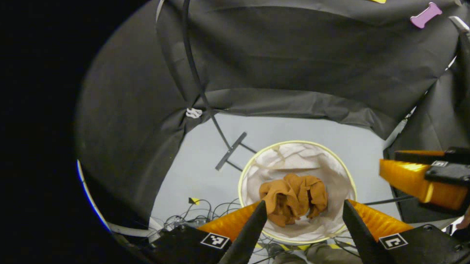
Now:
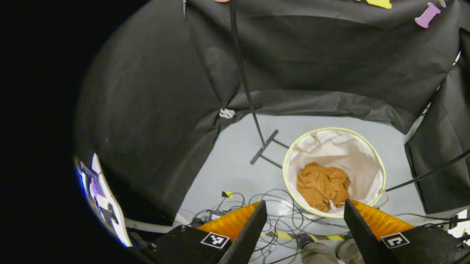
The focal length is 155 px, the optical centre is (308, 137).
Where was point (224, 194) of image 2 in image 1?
[191, 201]
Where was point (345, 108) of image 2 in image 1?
[320, 110]
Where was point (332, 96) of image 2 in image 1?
[308, 97]
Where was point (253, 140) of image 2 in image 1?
[219, 144]
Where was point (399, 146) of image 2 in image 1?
[377, 152]
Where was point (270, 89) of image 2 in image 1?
[239, 88]
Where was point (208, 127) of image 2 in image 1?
[174, 128]
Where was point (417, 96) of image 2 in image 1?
[401, 100]
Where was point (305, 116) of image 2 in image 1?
[276, 117]
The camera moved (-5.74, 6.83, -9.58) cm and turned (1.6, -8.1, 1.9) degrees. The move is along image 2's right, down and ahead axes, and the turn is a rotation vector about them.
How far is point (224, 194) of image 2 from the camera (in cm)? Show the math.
Match in image 1: (191, 201)
Lens distortion: too large to triangulate
Estimated depth ≈ 91.6 cm
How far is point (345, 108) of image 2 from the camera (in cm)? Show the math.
Match in image 1: (320, 110)
Lens distortion: too large to triangulate
Estimated depth ≈ 118.8 cm
